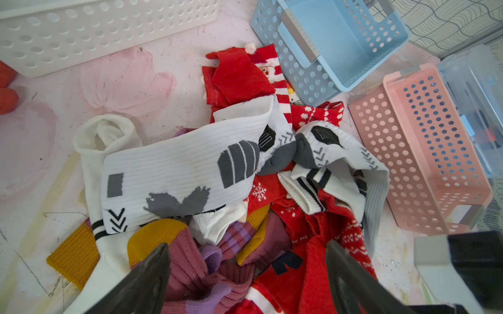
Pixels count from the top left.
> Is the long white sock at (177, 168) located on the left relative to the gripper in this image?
yes
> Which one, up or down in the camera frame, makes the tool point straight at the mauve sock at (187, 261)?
down
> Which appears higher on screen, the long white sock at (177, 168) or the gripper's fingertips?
the long white sock at (177, 168)
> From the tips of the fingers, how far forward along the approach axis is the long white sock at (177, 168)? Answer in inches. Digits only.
3.8
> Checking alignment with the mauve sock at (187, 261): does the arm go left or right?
left
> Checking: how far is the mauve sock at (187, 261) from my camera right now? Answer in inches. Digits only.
6.2
